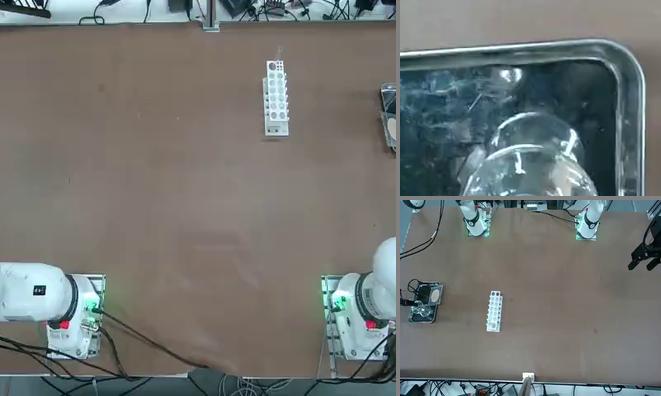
Prompt: What's the as-the-crow-flies distance from the surface at [465, 118] to the shiny metal tray near [630, 146]?
Response: Approximately 0.106 meters.

Prompt: What is the distance between the camera and the shiny metal tray near [630, 146]?
Response: Depth: 0.218 meters.

Prompt: Give me the depth of the surface at [612, 37].
Response: Approximately 0.219 meters.

